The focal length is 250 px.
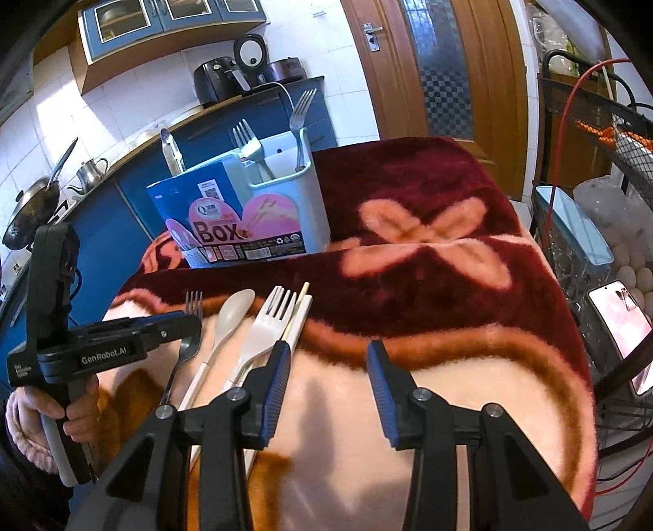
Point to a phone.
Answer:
(620, 319)

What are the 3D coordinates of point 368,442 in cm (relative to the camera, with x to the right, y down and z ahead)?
(2.2, 8.4, 11.2)

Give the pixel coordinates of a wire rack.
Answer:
[605, 102]

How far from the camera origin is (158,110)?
2.751ft

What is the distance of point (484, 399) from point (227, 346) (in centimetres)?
18.2

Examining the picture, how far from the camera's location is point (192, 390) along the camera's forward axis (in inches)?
6.16

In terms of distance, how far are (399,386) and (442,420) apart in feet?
0.08

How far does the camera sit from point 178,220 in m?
0.23

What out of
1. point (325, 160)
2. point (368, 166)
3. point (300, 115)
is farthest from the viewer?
point (325, 160)

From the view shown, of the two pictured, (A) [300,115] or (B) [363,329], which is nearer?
(B) [363,329]

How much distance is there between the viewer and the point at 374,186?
29.2 cm

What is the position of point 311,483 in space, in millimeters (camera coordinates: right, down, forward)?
(-8, 106, 102)

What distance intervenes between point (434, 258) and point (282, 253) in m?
0.14

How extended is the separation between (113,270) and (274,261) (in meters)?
0.68

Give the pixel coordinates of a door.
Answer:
(441, 61)

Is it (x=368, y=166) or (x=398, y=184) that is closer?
(x=398, y=184)

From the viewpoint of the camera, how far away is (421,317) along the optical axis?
0.15 meters

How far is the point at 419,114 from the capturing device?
1046mm

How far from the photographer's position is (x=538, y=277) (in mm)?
142

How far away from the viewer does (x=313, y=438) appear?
4.76 inches
